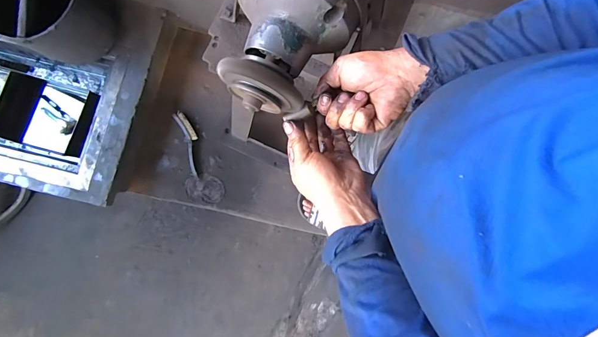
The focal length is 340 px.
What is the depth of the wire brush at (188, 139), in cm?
132.5
